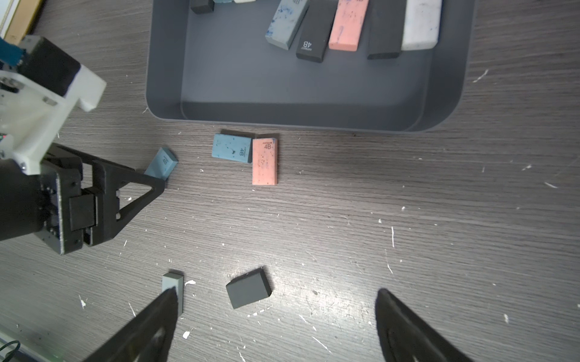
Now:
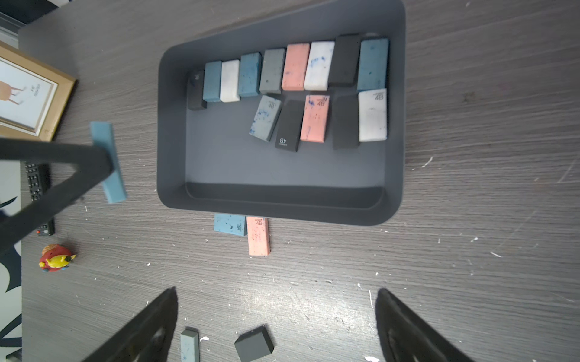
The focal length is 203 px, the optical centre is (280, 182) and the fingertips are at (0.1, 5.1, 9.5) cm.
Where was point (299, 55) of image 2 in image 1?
out of view
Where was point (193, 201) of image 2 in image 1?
[189, 120]
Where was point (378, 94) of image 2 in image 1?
out of view
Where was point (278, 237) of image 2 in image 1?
[288, 166]
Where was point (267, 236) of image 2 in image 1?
[275, 163]
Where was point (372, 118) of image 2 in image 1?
[422, 16]
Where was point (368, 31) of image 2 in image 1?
out of view
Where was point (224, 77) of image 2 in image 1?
out of view
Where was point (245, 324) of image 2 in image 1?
[240, 266]
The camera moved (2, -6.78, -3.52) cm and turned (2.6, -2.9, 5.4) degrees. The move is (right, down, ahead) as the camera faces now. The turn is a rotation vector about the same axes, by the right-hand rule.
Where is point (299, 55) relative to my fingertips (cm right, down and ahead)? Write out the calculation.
Same point in image 1: out of view, so can't triangulate
Depth ≈ 22.0 cm
Right of the camera ≈ 2.0 cm
Down from the camera ≈ -12.8 cm
From the fingertips = (right, down, depth) - fingertips = (2.0, -12.8, 22.0) - (0.1, 5.1, 9.5) = (1.9, -17.9, 12.5) cm
If I closed now, would that point be between the fingertips? no
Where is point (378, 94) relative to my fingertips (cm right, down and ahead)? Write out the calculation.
Same point in image 1: out of view, so can't triangulate
Depth ≈ 19.5 cm
Right of the camera ≈ 9.3 cm
Down from the camera ≈ -7.8 cm
From the fingertips = (right, down, depth) - fingertips = (9.3, -7.8, 19.5) - (0.1, 5.1, 9.5) = (9.2, -12.9, 10.0) cm
If I closed now, would that point be between the fingertips? no
